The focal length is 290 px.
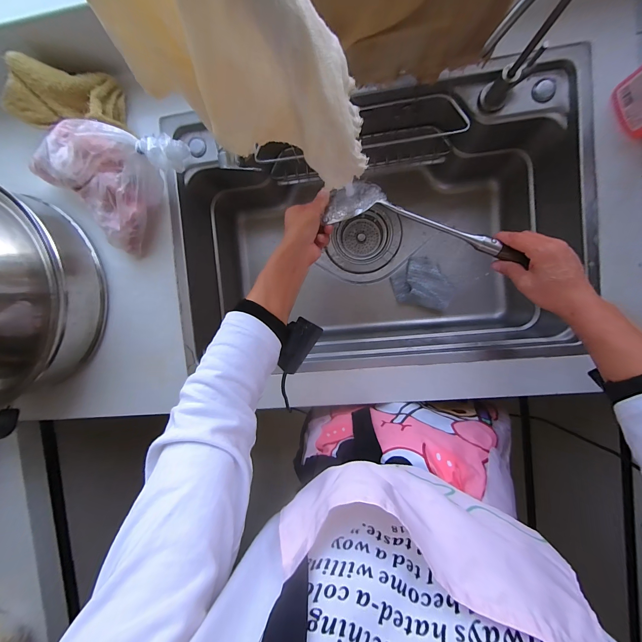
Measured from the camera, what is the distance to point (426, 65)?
396 mm

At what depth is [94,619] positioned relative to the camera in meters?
0.161

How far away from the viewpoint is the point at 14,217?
0.432m

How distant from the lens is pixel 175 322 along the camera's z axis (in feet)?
1.715

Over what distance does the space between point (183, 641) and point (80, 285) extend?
1.697 ft

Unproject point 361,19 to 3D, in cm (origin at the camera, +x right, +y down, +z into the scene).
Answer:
(4.9, -35.8, 34.2)

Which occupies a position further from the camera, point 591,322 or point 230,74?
point 591,322

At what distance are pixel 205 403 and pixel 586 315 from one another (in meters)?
0.415

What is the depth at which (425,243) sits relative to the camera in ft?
2.178

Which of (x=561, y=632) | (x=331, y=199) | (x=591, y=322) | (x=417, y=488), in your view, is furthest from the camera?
(x=331, y=199)

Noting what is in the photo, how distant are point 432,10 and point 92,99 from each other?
508mm

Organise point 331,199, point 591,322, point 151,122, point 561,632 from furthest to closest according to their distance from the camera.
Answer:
point 151,122
point 331,199
point 591,322
point 561,632

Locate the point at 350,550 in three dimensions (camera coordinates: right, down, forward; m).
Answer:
(0.020, 0.161, 0.201)

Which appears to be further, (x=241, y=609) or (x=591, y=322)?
(x=591, y=322)

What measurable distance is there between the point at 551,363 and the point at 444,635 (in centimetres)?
41.3

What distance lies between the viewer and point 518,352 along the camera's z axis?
0.459 meters

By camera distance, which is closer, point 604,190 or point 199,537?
point 199,537

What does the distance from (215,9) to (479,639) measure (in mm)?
380

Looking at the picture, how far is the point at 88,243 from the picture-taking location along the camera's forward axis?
512mm

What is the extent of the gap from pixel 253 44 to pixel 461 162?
58.7cm

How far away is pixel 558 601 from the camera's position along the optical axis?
17.1 cm

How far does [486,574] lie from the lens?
0.181 meters

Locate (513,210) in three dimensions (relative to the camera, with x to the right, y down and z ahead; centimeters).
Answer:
(39.7, -22.8, 59.2)
